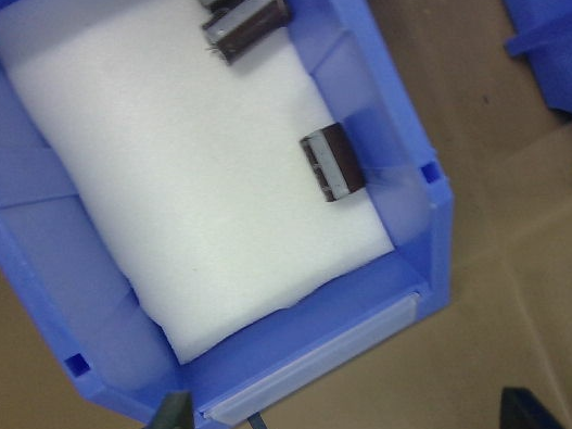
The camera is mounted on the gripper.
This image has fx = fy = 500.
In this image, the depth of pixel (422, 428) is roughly 408 mm.
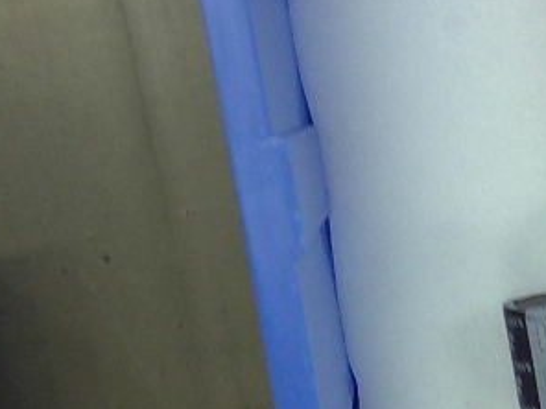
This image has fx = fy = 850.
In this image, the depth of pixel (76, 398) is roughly 362 mm.
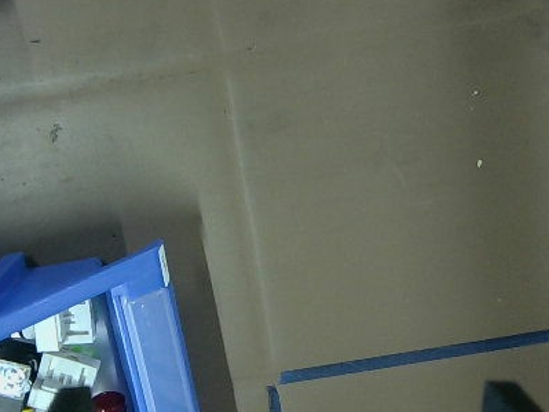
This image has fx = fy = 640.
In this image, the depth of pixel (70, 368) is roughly 418 mm.
